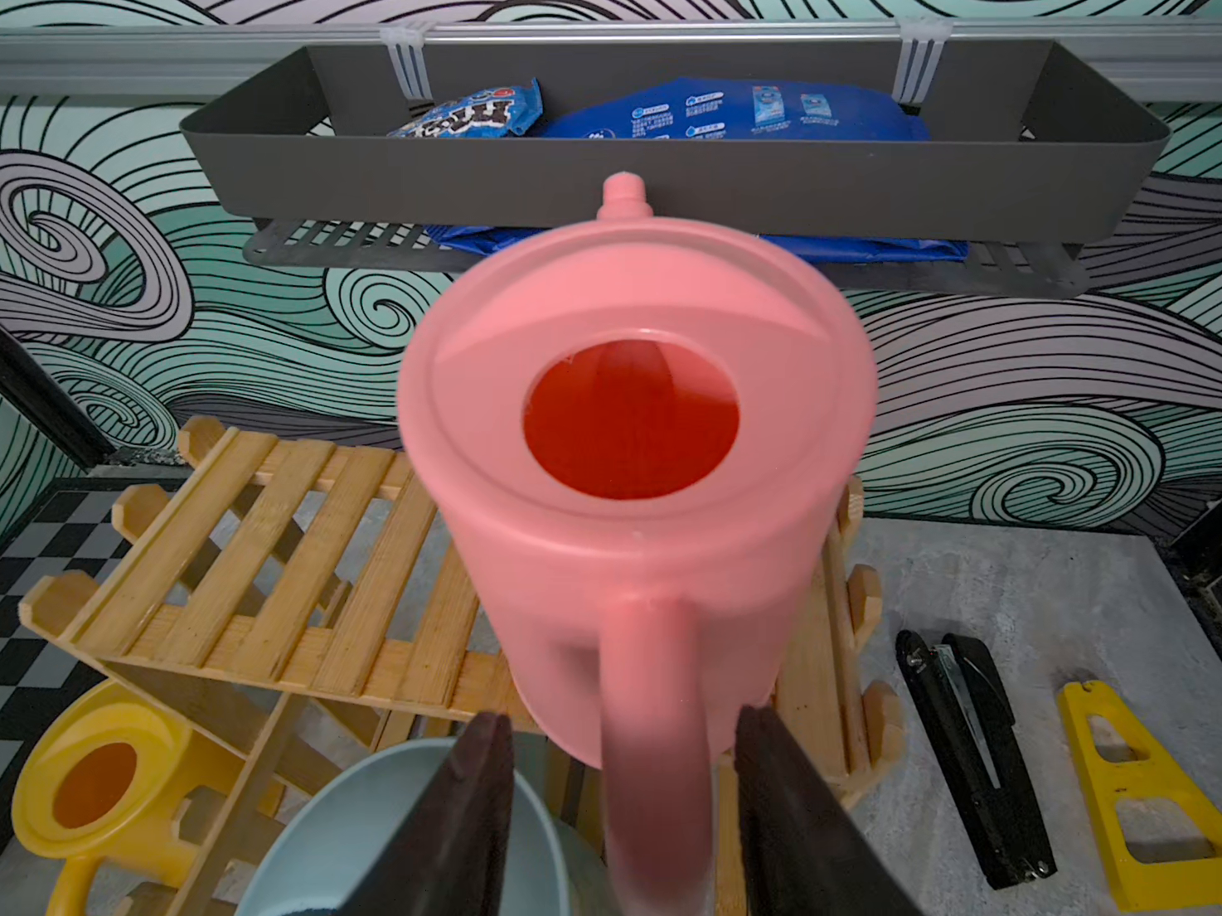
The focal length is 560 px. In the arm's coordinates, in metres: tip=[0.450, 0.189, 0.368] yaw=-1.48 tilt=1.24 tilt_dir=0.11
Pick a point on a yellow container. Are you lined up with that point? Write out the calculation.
Yellow container: at (120, 758)
Going straight down, the gripper lands at: (616, 737)
Gap right in the image ≈ -0.314 m
Gap up in the image ≈ 0.067 m (as if seen from straight overhead; perspective puts the point's pixel below the landing spot)
Image right, in the arm's axes = (cos(yaw), sin(yaw)) = (cos(-1.48), sin(-1.48)) = (0.091, -0.996)
Image up, in the arm's axes = (-sin(yaw), cos(yaw)) = (0.996, 0.091)
Move = gap right × image right + gap up × image up = -0.314 × (0.091, -0.996) + 0.067 × (0.996, 0.091) = (0.038, 0.319) m
Goal = tip + move = (0.450, 0.189) + (0.038, 0.319) = (0.488, 0.508) m
Distance to move = √(0.038² + 0.319²) = 0.321 m
Lined up (within 0.02 m)? 0.321 ≥ 0.02, so no
